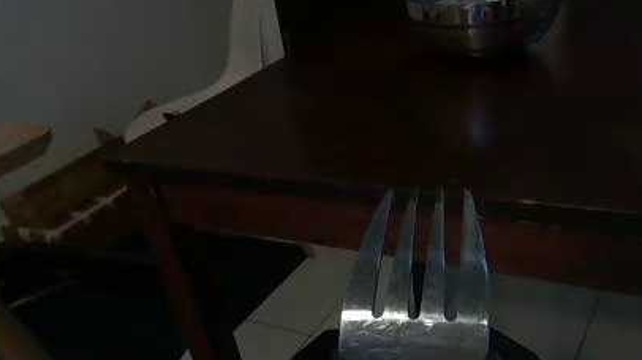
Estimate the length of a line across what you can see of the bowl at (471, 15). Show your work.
Physical size ≈ 15.1 cm
Endpoints: (413, 25), (560, 2)
Apparent size = sqrt((560 - 413)^2 + (25 - 2)^2) = 149 px
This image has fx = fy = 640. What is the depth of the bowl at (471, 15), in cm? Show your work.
Distance = focal length * physical size / apparent size = 640 * 15.1 / 149 = 64.9 cm
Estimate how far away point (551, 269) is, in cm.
45.4
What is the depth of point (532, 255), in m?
0.453
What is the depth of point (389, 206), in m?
0.136
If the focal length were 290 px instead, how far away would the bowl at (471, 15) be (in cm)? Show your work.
Distance = focal length * physical size / apparent size = 290 * 15.1 / 149 = 29.4 cm
